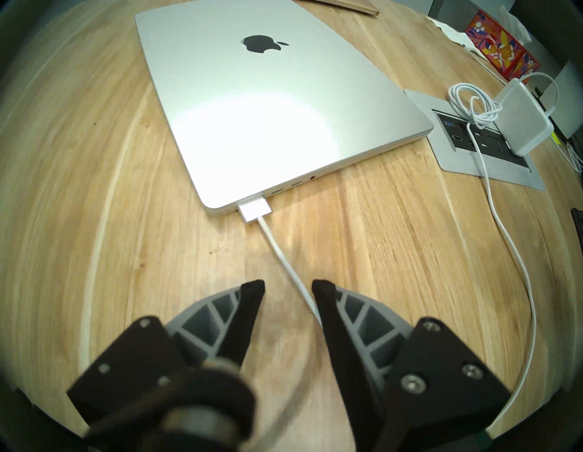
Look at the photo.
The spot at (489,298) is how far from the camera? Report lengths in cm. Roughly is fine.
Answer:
About 16 centimetres
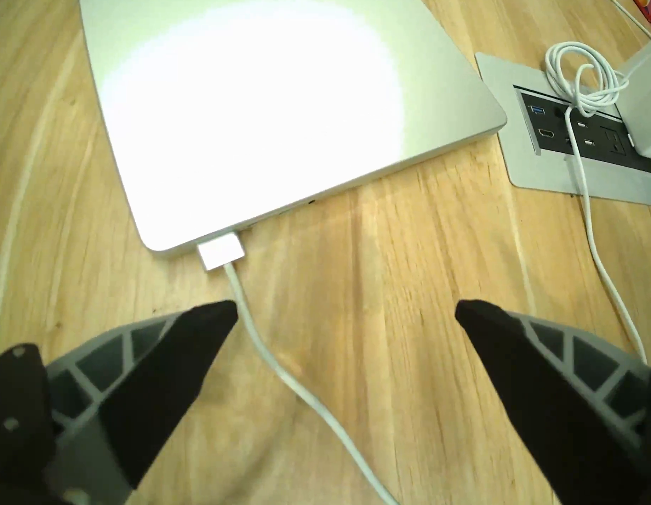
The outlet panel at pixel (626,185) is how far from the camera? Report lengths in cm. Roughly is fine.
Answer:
About 25 centimetres
